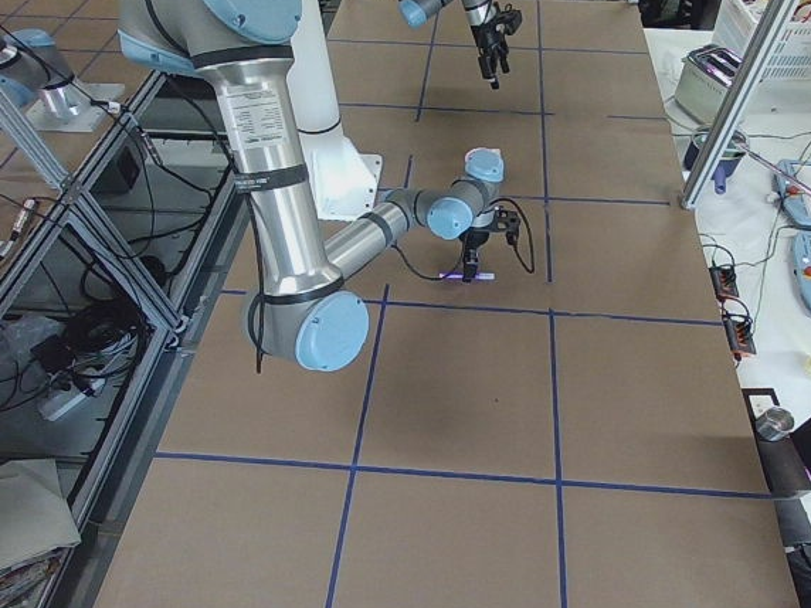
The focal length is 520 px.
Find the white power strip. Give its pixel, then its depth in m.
(50, 408), 1.868 m
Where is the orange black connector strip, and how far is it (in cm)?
(740, 330), 128.0 cm
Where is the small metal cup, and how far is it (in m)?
(774, 424), 1.087 m
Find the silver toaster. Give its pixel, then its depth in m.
(708, 72), 1.751 m
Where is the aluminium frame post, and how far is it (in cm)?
(776, 23), 103.0 cm
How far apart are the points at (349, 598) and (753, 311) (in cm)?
116.3
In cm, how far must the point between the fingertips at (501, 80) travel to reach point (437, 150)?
27.1
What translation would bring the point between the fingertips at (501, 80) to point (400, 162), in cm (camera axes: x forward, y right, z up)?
3.1, -29.6, -23.0
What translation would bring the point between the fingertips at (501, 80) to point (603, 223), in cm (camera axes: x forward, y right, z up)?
-11.0, 26.6, -43.8
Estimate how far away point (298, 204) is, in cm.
67.5
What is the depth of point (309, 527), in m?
0.957
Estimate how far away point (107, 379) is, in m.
1.946
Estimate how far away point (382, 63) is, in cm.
186.7
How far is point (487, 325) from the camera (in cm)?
121.9
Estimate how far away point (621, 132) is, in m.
1.637
